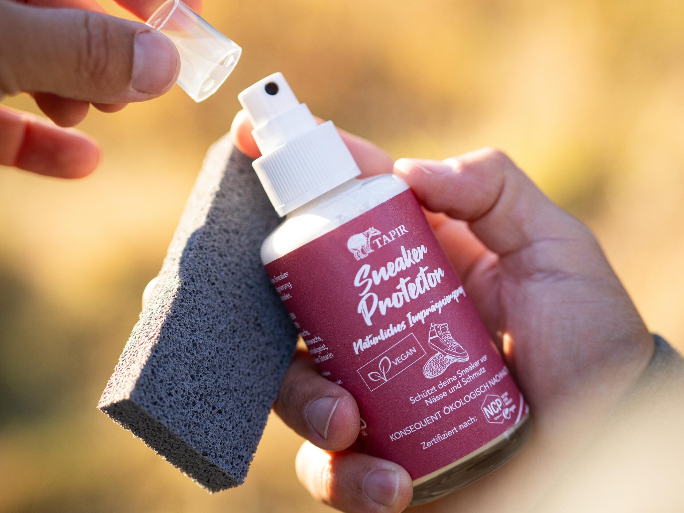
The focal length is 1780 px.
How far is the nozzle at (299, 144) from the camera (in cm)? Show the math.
Opposite edges: (257, 81), (320, 195)
Actual size ≈ 3.7 cm
Size in the image = √((320 - 257)² + (195 - 81)²) = 130 px
Distance from the camera = focal length · actual size / size in the image = 1780 · 3.7 / 130 = 50.7 cm
